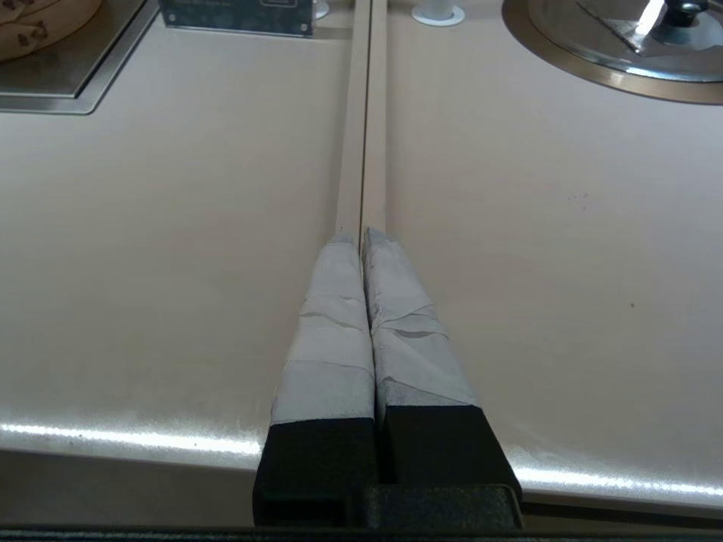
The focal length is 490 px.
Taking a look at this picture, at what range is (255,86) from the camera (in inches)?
16.68

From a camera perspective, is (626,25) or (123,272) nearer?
(123,272)

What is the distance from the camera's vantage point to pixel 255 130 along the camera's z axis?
38.3 centimetres

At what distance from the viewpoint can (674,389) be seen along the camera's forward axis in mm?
270

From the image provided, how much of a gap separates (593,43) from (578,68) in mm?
45

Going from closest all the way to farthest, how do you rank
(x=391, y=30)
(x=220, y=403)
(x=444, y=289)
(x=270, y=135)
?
1. (x=220, y=403)
2. (x=444, y=289)
3. (x=270, y=135)
4. (x=391, y=30)

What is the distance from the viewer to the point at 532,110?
43.1 cm

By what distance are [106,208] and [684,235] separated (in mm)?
388

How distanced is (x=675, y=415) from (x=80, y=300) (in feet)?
1.072

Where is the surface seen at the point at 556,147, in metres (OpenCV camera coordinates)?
(0.151, -0.096, 0.399)

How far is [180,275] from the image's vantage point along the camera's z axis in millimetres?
287

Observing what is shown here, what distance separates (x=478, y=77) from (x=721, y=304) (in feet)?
0.888

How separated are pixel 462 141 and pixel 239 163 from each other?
6.95 inches

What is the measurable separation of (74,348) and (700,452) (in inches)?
12.62

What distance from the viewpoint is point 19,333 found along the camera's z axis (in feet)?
0.829

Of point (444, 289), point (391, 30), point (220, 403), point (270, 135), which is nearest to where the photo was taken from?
point (220, 403)

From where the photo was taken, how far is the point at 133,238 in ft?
0.994

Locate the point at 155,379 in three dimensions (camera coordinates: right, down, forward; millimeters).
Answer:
(-107, 56, 244)

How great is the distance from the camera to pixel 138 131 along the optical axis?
37.3cm

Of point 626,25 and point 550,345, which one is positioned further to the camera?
point 626,25

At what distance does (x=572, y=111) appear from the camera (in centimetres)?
43.4

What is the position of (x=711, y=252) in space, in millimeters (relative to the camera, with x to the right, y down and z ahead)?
(225, -12, 337)

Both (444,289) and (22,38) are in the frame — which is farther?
(22,38)
